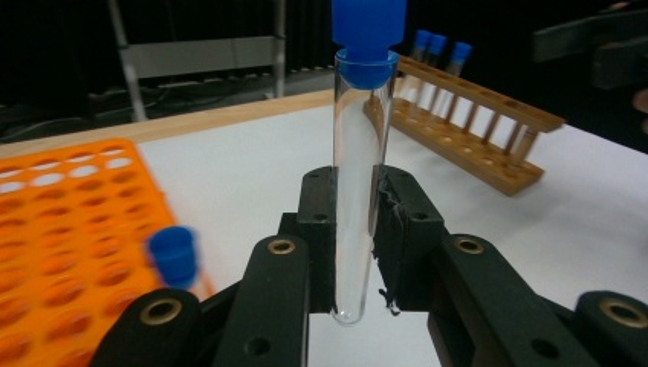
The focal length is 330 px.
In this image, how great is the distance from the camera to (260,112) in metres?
0.515

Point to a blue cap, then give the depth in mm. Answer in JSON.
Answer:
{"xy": [369, 28], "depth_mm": 58}

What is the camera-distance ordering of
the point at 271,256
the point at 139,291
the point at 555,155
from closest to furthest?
1. the point at 271,256
2. the point at 139,291
3. the point at 555,155

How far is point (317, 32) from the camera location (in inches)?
94.65

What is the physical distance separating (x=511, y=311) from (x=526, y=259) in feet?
0.901

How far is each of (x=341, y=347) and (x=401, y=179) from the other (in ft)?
0.502

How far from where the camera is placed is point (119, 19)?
1.335m

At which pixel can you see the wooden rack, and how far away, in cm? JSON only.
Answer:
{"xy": [466, 130], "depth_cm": 44.0}

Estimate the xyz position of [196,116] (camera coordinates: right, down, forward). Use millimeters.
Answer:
(-187, -99, 484)

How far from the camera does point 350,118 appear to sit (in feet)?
0.226

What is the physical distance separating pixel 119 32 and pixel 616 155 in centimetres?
165.1

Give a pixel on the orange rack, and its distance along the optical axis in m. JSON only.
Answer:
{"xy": [61, 207], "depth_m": 0.215}

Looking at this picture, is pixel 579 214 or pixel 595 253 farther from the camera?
pixel 579 214

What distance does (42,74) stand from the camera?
1.361 metres

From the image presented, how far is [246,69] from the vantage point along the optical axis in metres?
2.222

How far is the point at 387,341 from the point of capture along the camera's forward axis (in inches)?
8.34

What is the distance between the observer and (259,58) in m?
1.807

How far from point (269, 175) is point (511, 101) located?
0.270 metres

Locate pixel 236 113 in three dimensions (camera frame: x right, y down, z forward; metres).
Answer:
(-0.134, -0.107, 0.503)

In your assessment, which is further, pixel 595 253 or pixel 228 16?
pixel 228 16
